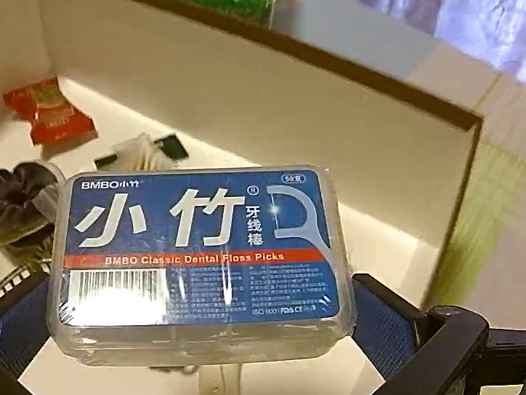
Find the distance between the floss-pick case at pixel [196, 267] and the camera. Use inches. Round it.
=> Approx. 5 in
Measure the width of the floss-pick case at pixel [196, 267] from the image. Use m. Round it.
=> Approx. 0.05 m
